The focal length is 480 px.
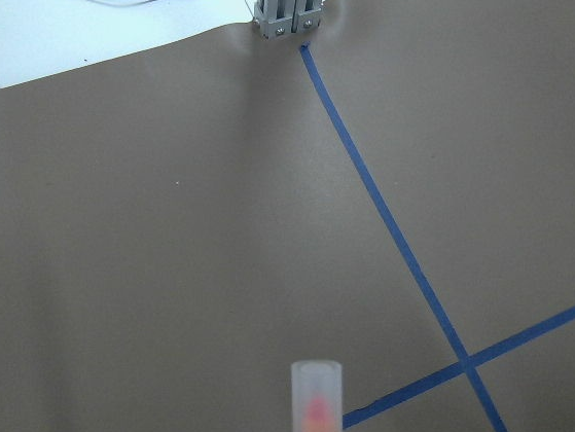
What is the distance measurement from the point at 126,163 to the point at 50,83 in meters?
0.117

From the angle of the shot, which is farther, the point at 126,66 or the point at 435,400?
the point at 126,66

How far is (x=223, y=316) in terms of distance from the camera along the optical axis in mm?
403

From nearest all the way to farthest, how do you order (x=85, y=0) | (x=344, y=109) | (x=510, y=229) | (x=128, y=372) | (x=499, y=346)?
(x=128, y=372) → (x=499, y=346) → (x=510, y=229) → (x=344, y=109) → (x=85, y=0)

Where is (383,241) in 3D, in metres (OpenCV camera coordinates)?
(0.088, 0.023, 0.442)

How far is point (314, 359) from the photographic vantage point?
39.6 cm

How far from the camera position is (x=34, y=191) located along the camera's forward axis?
1.405ft

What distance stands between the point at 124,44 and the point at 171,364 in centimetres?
43.6

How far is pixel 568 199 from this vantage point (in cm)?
47.7

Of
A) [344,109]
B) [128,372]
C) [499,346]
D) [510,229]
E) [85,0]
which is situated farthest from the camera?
[85,0]

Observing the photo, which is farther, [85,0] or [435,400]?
[85,0]

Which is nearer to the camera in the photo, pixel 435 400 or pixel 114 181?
pixel 435 400

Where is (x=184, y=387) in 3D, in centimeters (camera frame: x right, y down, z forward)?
(-8.2, 13.7, 37.9)

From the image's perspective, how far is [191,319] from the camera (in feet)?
1.311

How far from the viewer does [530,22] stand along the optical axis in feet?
1.835

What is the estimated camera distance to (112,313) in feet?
1.298

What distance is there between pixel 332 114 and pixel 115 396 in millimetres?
326

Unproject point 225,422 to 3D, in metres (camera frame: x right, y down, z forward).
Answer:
(-0.049, 0.162, 0.373)

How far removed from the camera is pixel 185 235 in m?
0.426

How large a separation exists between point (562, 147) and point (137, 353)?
1.513 feet

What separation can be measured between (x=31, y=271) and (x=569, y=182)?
51.5 centimetres

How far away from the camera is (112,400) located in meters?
0.371

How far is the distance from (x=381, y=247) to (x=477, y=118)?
0.602 feet
